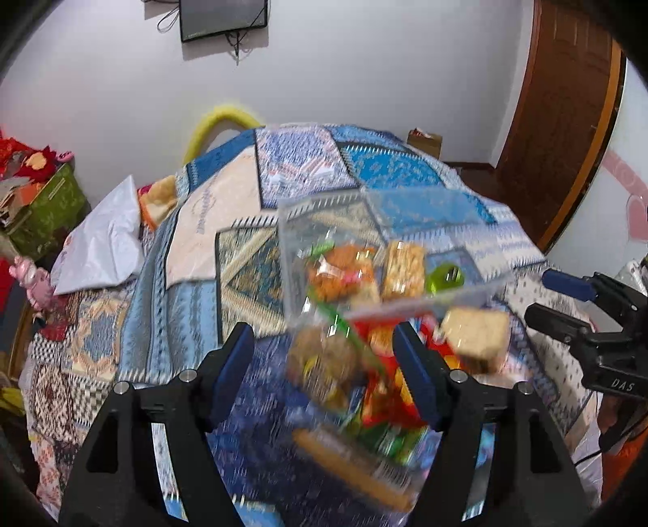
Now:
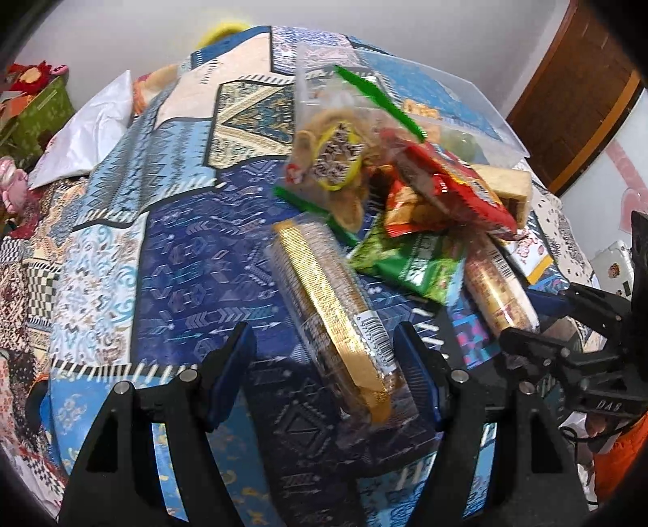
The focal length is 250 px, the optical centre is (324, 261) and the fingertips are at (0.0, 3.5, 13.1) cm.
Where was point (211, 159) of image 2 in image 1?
[224, 334]
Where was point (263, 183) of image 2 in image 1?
[271, 366]
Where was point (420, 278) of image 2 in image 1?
[389, 450]
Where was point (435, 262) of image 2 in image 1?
[400, 438]
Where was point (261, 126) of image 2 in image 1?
[261, 291]
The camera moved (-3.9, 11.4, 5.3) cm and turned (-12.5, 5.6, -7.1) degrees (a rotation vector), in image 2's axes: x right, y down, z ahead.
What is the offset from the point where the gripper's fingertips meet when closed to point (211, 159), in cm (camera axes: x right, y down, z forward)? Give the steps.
Match in image 1: (224, 334)
Lens distortion: too large to triangulate
Depth by eye ≈ 21.9 cm
Right of the camera ≈ -11.5 cm
Down from the camera ≈ -10.4 cm
Offset = (right, down, depth) − fingertips = (-11.5, -10.4, 21.9) − (0.0, 3.5, 13.1) = (-11.5, -13.9, 8.8) cm
Between the fingers? no
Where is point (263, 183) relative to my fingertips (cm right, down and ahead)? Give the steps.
Match in image 1: (271, 366)
Lens distortion: too large to triangulate
Depth by eye ≈ 20.3 cm
Right of the camera ≈ -5.3 cm
Down from the camera ≈ -6.8 cm
Offset = (right, down, depth) − fingertips = (-5.3, -6.8, 20.3) − (0.0, 3.5, 13.1) = (-5.3, -10.3, 7.2) cm
Between the fingers? no
